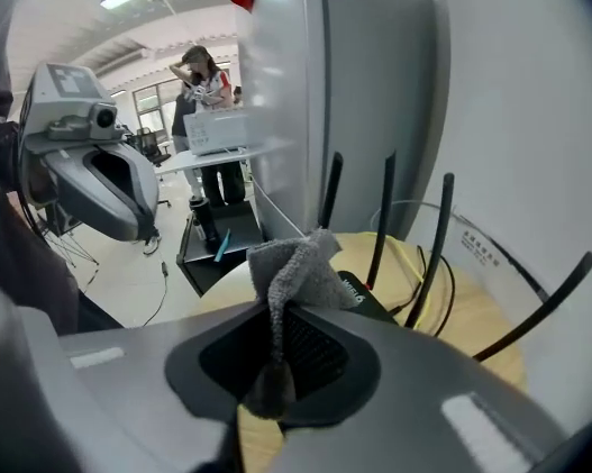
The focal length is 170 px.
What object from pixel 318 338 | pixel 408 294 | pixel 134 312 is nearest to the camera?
pixel 318 338

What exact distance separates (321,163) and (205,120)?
835mm

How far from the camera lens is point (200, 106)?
0.992 meters

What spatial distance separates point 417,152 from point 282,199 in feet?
1.766

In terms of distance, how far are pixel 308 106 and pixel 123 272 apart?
1.752m

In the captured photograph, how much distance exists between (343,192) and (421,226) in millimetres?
252

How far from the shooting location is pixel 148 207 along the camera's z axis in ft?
0.306

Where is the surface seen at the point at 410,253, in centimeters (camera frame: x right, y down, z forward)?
(25.6, 4.1, 35.1)

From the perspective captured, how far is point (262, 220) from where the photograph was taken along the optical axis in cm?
84.8

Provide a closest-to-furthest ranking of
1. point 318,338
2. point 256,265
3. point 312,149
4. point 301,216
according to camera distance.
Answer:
point 318,338 → point 256,265 → point 312,149 → point 301,216

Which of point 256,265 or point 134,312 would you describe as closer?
point 256,265

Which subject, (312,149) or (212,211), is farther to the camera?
(212,211)

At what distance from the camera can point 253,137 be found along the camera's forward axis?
0.594 m

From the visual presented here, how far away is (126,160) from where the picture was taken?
99 millimetres

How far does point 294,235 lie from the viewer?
50.1 cm

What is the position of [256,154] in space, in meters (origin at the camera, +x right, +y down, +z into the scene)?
(-0.154, -0.330, 0.621)

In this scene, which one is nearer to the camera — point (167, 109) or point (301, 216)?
point (301, 216)

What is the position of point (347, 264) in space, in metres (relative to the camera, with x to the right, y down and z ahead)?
(0.102, 0.056, 0.334)

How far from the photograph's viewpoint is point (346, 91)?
0.278 metres

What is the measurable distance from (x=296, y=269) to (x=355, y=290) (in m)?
0.167

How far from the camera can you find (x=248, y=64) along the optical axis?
0.399 metres

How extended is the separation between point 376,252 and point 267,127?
0.456 meters

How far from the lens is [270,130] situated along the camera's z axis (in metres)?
0.441
